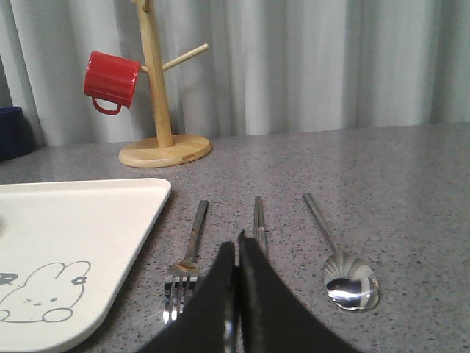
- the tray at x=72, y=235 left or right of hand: left
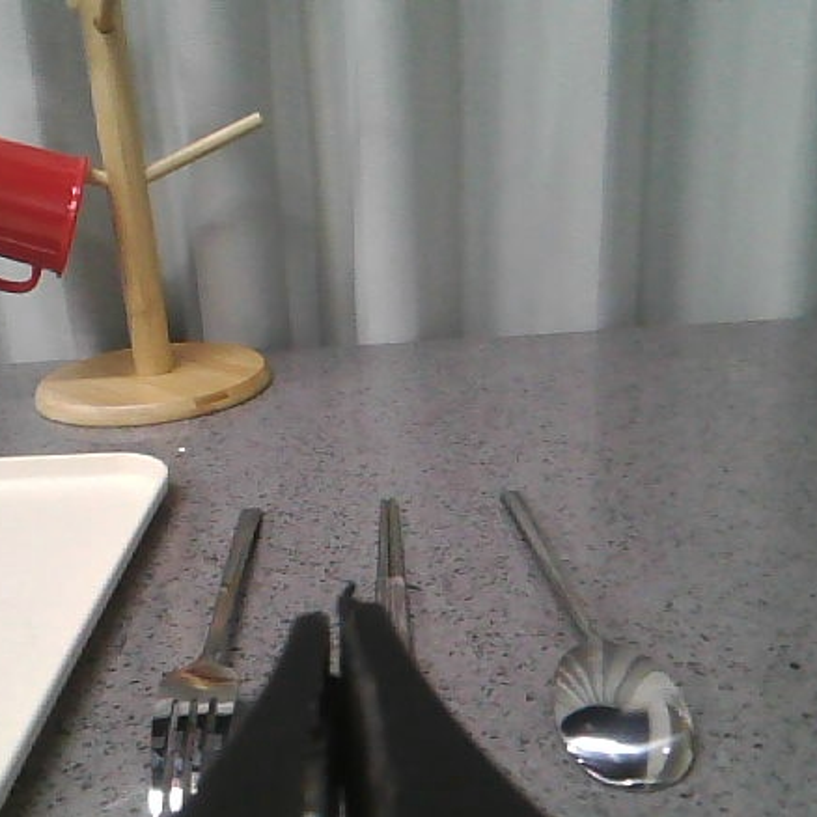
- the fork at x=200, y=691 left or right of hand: left
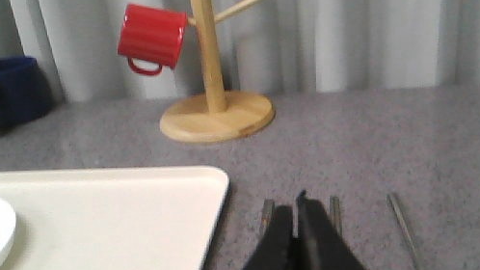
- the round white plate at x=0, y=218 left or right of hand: left
